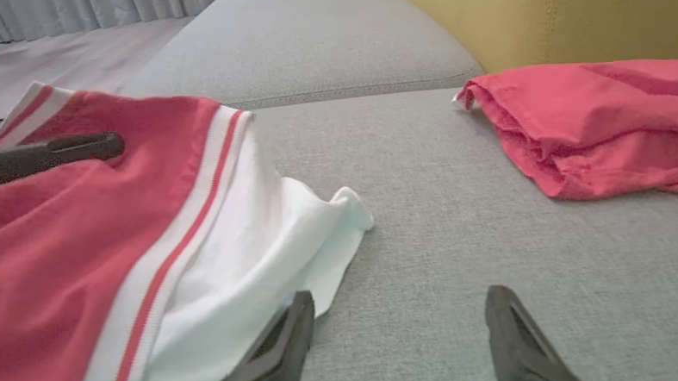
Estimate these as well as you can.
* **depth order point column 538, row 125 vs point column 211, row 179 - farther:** Point column 538, row 125
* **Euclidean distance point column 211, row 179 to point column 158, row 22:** 362.0 centimetres
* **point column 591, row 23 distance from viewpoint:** 51.5 centimetres
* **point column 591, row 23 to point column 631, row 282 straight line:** 45.2 centimetres
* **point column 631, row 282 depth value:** 17.2 centimetres
